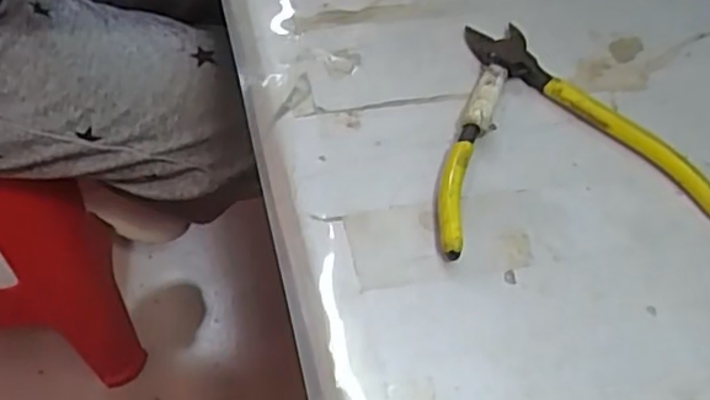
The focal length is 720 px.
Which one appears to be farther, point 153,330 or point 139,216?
point 153,330

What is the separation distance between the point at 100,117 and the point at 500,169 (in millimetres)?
376

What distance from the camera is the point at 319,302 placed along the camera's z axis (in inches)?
11.42

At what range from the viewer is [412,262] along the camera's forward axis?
30.7 centimetres

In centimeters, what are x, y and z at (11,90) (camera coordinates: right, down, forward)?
(-27.6, -8.8, 57.1)

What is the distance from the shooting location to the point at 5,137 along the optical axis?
1.927ft

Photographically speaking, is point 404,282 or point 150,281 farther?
point 150,281

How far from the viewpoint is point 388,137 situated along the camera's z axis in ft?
1.15

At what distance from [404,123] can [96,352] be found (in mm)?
757

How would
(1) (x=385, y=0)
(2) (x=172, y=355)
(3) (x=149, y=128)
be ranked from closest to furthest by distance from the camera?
(1) (x=385, y=0) < (3) (x=149, y=128) < (2) (x=172, y=355)

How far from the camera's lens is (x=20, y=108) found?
575 millimetres

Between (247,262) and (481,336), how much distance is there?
2.743 ft

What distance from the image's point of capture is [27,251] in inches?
31.03

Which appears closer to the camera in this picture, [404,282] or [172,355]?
[404,282]

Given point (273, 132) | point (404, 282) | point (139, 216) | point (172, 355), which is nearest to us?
point (404, 282)

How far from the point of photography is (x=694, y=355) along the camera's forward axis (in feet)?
0.96

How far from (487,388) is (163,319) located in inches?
35.61

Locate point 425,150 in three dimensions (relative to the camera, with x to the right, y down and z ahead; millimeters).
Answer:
(33, -23, 344)

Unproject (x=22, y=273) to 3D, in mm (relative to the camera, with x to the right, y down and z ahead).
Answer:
(-381, 85, 815)

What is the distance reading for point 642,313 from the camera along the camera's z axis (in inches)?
11.97

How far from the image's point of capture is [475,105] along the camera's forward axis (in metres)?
0.35

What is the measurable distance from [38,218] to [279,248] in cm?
54.2

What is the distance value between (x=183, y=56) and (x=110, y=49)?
60 mm
